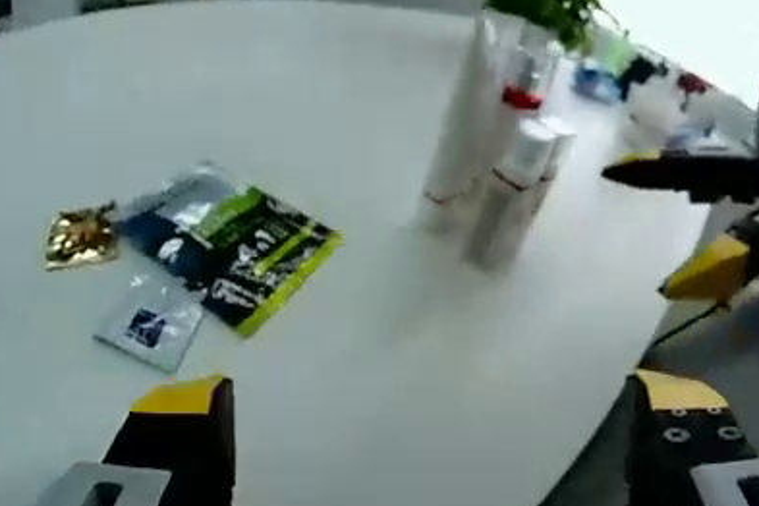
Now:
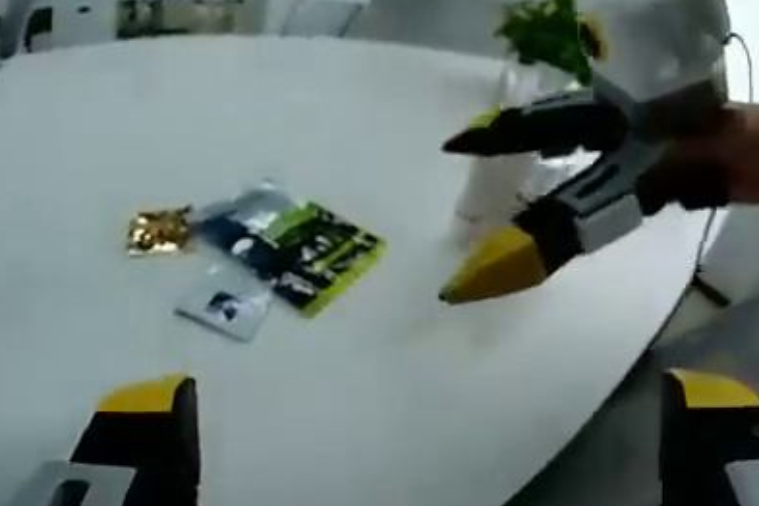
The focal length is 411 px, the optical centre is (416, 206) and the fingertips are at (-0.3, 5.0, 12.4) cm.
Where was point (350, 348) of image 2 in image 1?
[299, 368]
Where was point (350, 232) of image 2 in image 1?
[298, 223]
